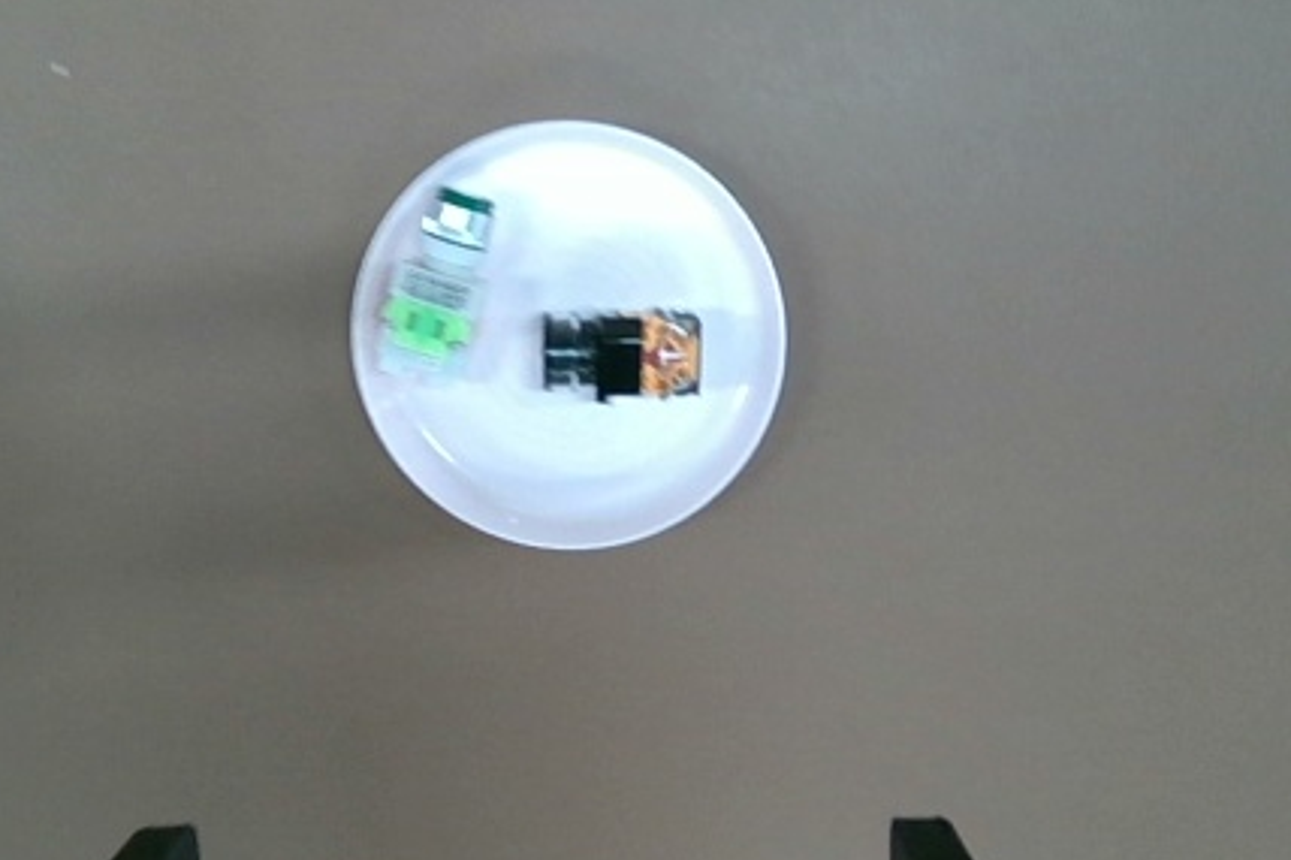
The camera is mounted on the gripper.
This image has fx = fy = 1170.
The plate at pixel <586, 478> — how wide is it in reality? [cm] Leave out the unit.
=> 18.7
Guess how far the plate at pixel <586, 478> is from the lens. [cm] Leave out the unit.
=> 53.0
